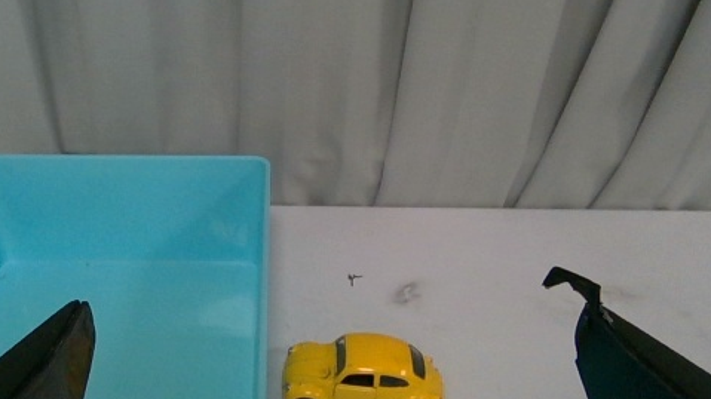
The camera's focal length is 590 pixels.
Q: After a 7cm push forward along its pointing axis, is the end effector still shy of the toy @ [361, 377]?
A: Yep
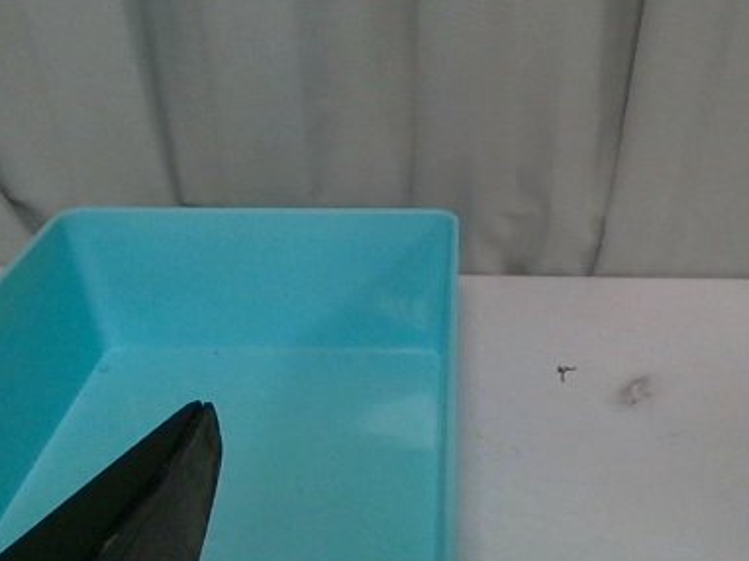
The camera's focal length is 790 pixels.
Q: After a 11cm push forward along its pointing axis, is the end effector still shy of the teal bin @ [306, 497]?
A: Yep
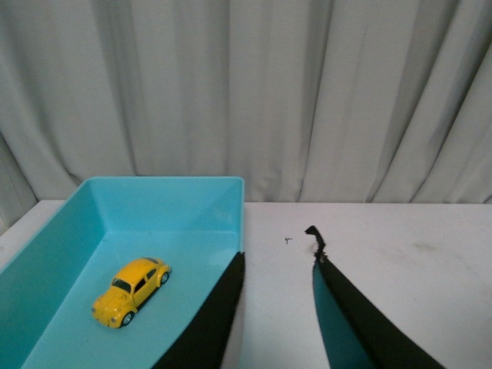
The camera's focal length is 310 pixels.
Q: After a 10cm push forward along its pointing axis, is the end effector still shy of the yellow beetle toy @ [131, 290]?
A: Yep
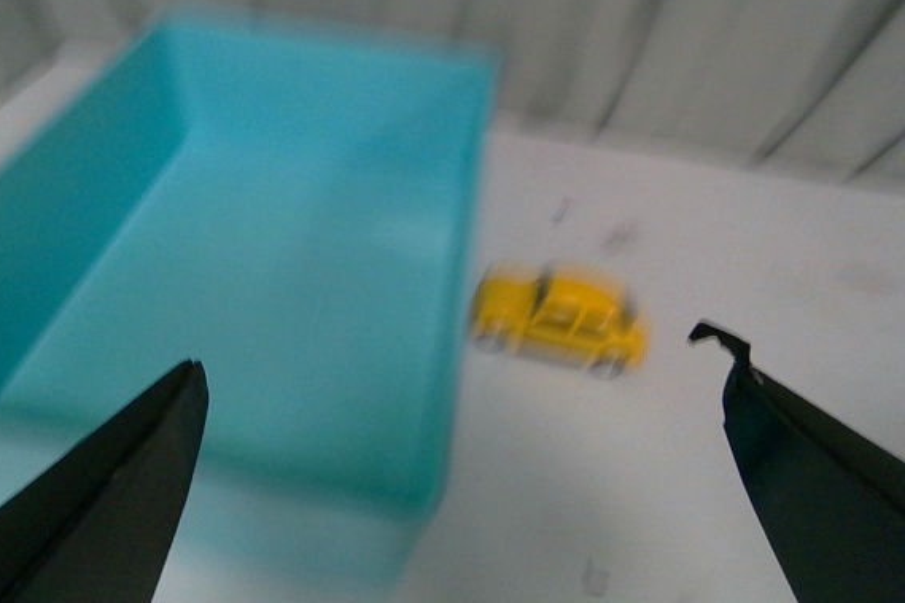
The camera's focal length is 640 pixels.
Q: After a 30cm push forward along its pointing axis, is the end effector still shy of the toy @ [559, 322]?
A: Nope
